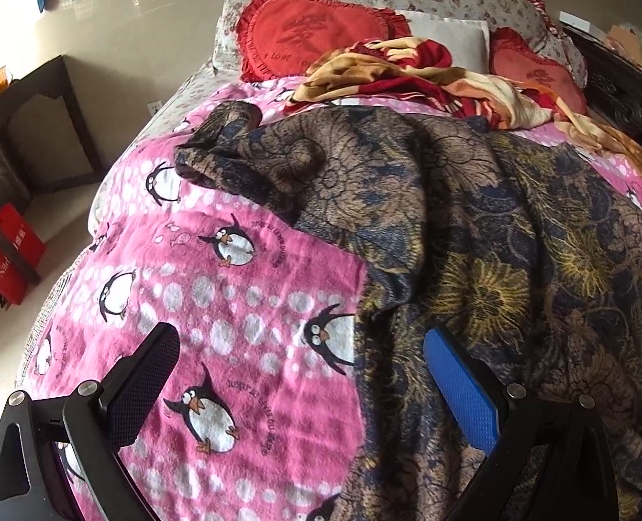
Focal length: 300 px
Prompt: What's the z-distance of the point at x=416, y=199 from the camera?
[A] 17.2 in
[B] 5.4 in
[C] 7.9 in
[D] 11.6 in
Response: C

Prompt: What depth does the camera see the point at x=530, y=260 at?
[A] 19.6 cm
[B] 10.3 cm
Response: A

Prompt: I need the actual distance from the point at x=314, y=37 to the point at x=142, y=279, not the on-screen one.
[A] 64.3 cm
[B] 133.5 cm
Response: A

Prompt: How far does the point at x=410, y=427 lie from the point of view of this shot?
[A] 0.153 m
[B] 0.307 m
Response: A

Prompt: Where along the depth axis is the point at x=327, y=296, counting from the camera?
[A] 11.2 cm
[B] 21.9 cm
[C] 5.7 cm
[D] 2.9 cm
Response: B

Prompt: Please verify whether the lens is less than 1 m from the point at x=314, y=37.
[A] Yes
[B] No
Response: A

